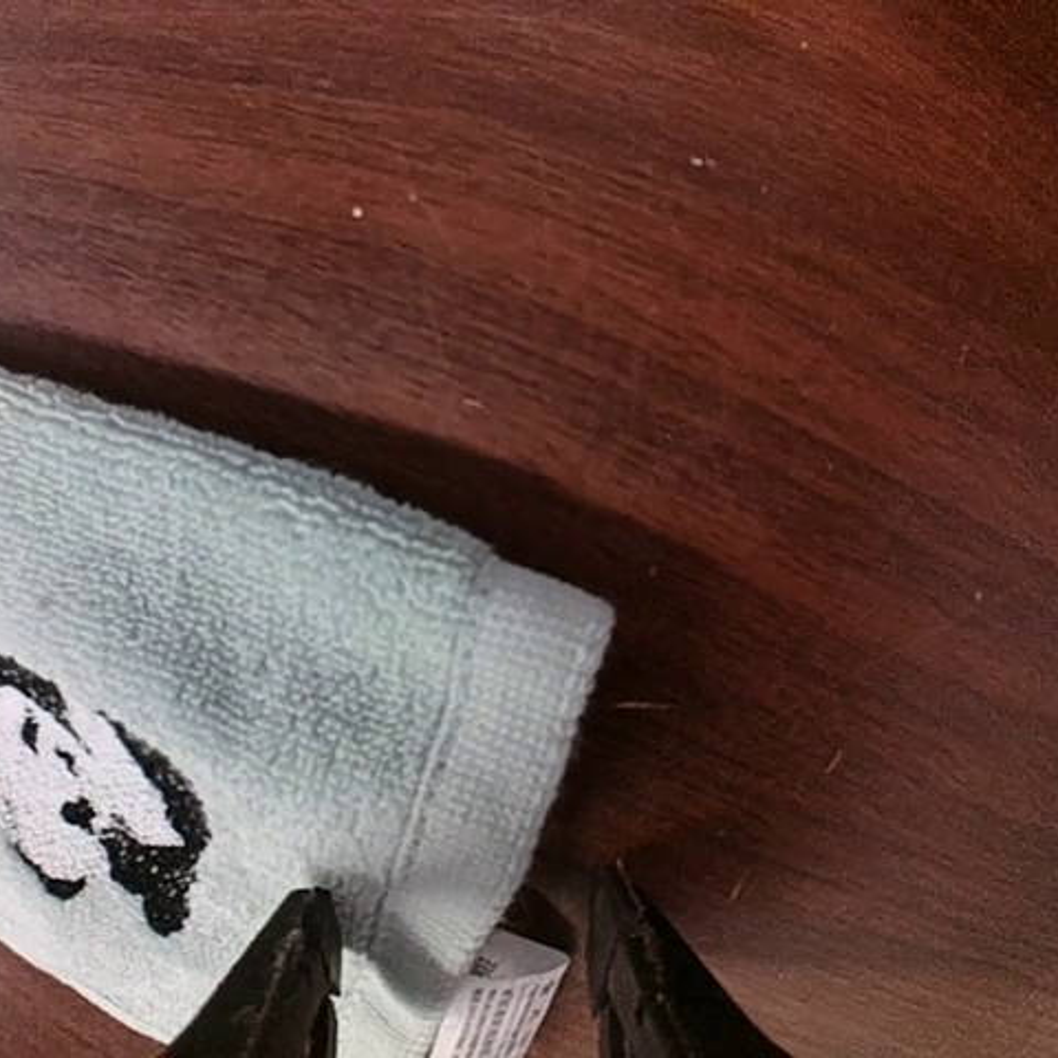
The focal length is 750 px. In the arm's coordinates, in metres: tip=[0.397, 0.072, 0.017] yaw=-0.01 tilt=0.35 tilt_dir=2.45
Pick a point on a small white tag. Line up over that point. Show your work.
Small white tag: at (497, 1012)
Where the gripper would land: (463, 924)
Offset right in the picture ~ 0.005 m
Offset up in the picture ~ -0.018 m
Picture right, in the arm's axes = (cos(yaw), sin(yaw)) = (cos(-0.01), sin(-0.01)) = (1.000, -0.010)
Picture up, in the arm's axes = (-sin(yaw), cos(yaw)) = (0.010, 1.000)
Move = offset right * picture right + offset up * picture up = 0.005 * (1.000, -0.010) + (-0.018) * (0.010, 1.000) = (0.005, -0.018) m
New position = tip + move = (0.397, 0.072) + (0.005, -0.018) = (0.402, 0.054) m
Distance to move = sqrt(0.005**2 + (-0.018)**2) = 0.019 m
Lined up already (within 0.02 m)? 0.019 < 0.02, so yes
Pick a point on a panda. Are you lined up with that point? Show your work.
Panda: at (80, 794)
Where the gripper would land: (463, 924)
Offset right in the picture ~ -0.064 m
Offset up in the picture ~ 0.008 m
Picture right, in the arm's axes = (cos(yaw), sin(yaw)) = (cos(-0.01), sin(-0.01)) = (1.000, -0.010)
Picture up, in the arm's axes = (-sin(yaw), cos(yaw)) = (0.010, 1.000)
Move = offset right * picture right + offset up * picture up = -0.064 * (1.000, -0.010) + 0.008 * (0.010, 1.000) = (-0.064, 0.009) m
New position = tip + move = (0.397, 0.072) + (-0.064, 0.009) = (0.333, 0.081) m
Distance to move = sqrt((-0.064)**2 + 0.009**2) = 0.065 m
Lined up (within 0.02 m)? 0.065 >= 0.02, so no
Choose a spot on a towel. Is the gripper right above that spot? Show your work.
Towel: at (139, 677)
Where the gripper would land: (463, 924)
Offset right in the picture ~ -0.045 m
Offset up in the picture ~ 0.033 m
Picture right, in the arm's axes = (cos(yaw), sin(yaw)) = (cos(-0.01), sin(-0.01)) = (1.000, -0.010)
Picture up, in the arm's axes = (-sin(yaw), cos(yaw)) = (0.010, 1.000)
Move = offset right * picture right + offset up * picture up = -0.045 * (1.000, -0.010) + 0.033 * (0.010, 1.000) = (-0.045, 0.033) m
New position = tip + move = (0.397, 0.072) + (-0.045, 0.033) = (0.352, 0.105) m
Distance to move = sqrt((-0.045)**2 + 0.033**2) = 0.056 m
Lined up (within 0.02 m)? 0.056 >= 0.02, so no
